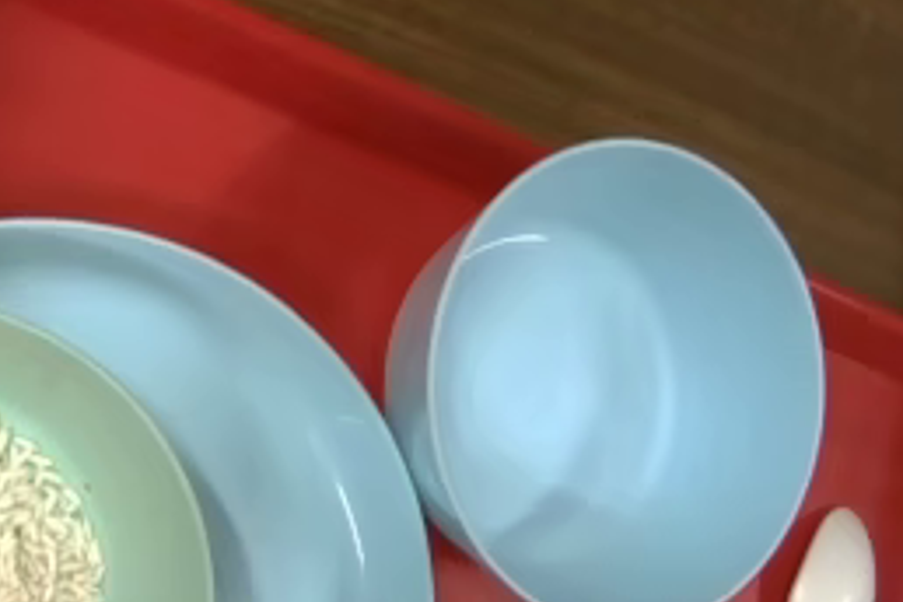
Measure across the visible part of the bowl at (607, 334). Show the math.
Real size ≈ 11.5 cm
Edges: (465, 232), (777, 544)
Size in pixels = sqrt((777 - 465)^2 + (544 - 232)^2) = 441 px
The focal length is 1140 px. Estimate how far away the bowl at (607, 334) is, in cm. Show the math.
Distance = focal length * real size / size in pixels = 1140 * 11.5 / 441 = 29.7 cm
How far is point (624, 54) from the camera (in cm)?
32.9
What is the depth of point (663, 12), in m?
0.334
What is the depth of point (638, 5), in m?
0.331
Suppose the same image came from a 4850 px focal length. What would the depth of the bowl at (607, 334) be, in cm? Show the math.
Distance = focal length * real size / size in pixels = 4850 * 11.5 / 441 = 126.5 cm
